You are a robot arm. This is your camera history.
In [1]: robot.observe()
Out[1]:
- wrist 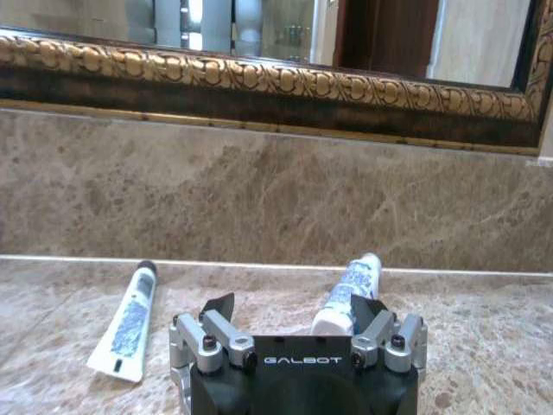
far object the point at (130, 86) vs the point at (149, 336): point at (130, 86)
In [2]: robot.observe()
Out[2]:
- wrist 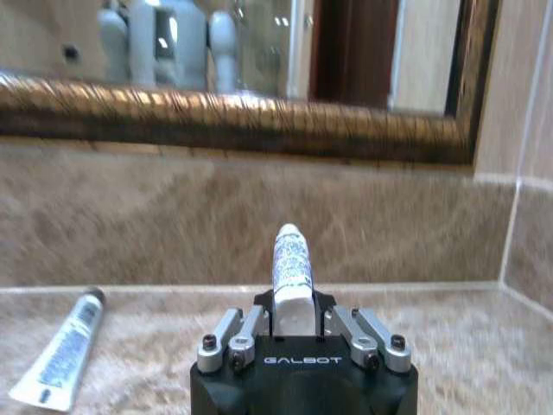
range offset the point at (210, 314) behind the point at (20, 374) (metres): 0.087
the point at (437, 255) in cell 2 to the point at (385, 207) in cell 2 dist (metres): 0.100
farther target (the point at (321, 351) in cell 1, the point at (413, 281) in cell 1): point at (413, 281) in cell 1
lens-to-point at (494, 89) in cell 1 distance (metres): 0.327
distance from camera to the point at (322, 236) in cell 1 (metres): 0.347
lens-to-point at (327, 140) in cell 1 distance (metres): 0.325
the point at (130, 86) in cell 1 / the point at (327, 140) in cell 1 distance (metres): 0.215
